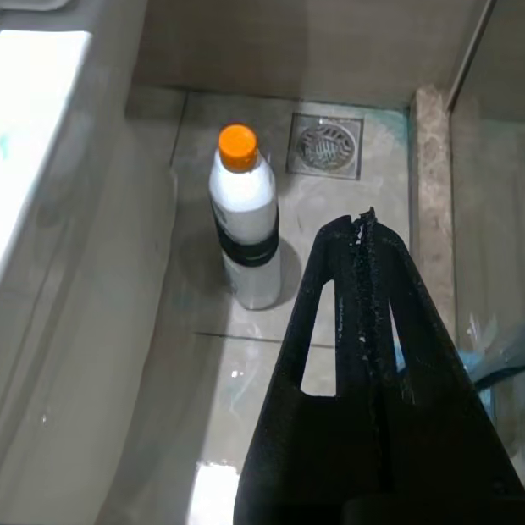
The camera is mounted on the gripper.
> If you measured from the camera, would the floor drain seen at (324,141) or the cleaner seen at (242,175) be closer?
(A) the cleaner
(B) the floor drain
(A) the cleaner
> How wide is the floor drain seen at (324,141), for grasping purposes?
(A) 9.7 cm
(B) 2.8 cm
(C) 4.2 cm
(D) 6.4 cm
(A) 9.7 cm
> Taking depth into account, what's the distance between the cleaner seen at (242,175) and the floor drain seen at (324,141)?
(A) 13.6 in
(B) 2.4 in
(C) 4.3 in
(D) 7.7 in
(A) 13.6 in
